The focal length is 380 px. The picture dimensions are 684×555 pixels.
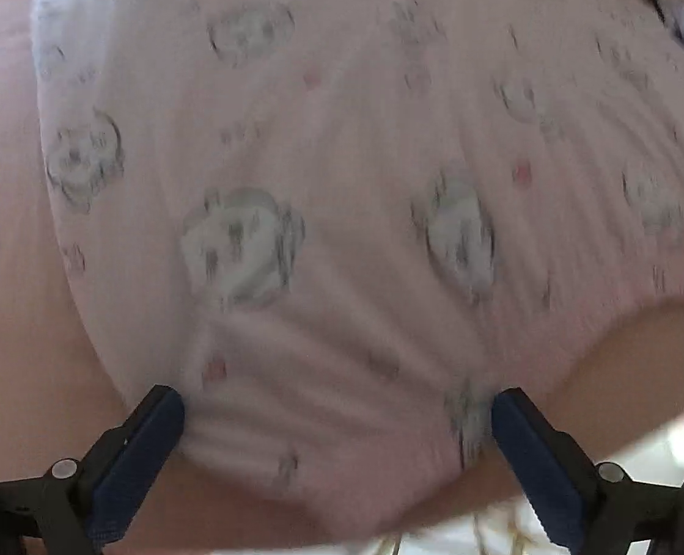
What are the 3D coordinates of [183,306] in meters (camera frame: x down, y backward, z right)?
(0.009, -0.110, -0.049)

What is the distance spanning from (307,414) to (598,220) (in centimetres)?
13.6

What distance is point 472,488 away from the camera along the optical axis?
10.2 centimetres

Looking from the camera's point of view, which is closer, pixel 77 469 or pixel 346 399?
pixel 77 469

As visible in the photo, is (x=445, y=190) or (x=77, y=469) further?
(x=445, y=190)

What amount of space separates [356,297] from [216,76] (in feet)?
0.344

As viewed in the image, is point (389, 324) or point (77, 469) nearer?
point (77, 469)

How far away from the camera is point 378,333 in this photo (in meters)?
0.111

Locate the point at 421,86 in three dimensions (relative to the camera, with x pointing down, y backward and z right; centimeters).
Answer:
(-7.6, -13.4, 3.2)

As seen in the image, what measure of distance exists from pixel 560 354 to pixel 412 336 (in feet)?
0.193

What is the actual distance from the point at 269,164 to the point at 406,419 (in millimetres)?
93

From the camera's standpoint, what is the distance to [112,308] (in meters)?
0.109

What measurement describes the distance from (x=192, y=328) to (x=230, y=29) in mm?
133

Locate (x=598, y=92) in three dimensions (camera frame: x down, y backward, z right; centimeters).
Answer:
(-9.9, -14.8, 13.7)

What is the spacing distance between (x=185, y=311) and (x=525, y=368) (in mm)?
114

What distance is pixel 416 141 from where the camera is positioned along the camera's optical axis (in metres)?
0.126

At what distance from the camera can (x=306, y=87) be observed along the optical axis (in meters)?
0.129

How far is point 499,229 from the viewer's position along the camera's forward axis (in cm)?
12.0

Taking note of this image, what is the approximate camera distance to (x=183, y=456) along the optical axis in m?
0.103

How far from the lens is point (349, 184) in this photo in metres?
0.118

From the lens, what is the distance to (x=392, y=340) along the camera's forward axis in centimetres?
11.1
